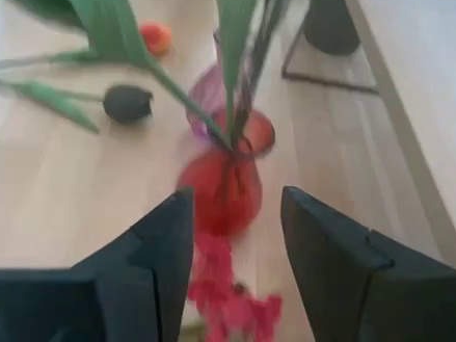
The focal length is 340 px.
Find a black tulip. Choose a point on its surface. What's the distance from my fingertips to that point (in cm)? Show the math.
Where the fingertips would meet: at (236, 211), depth: about 10.9 cm
Black tulip: at (127, 99), depth: about 30.8 cm
Forward = object depth - fingertip depth = 30.8 - 10.9 = 19.9 cm
Right of the fingertips: about -8.0 cm
Down from the fingertips: about -6.8 cm
Straight-line distance = sqrt(forward^2 + right^2 + down^2) = sqrt(19.9^2 + (-8.0)^2 + (-6.8)^2) = 22.5 cm
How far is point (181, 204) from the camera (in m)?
0.095
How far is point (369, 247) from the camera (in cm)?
6.9
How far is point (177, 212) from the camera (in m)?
0.088
